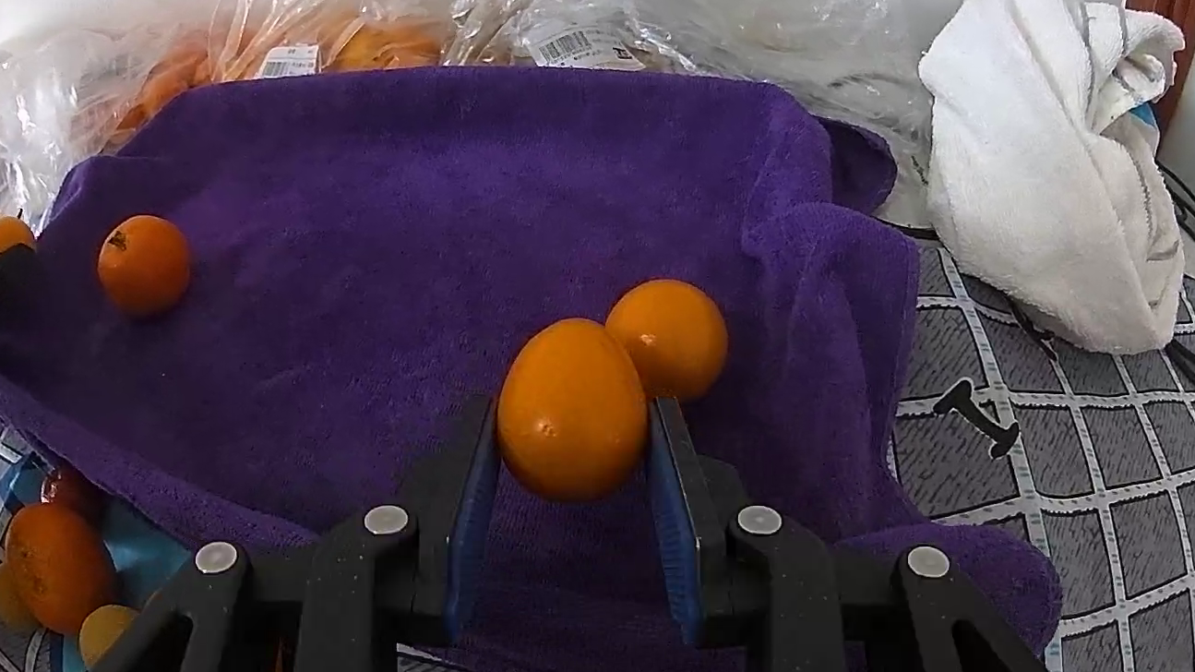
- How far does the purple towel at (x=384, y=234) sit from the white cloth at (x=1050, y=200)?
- 247 mm
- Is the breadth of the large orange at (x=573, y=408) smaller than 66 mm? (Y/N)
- Y
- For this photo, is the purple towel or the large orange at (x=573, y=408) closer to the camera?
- The large orange
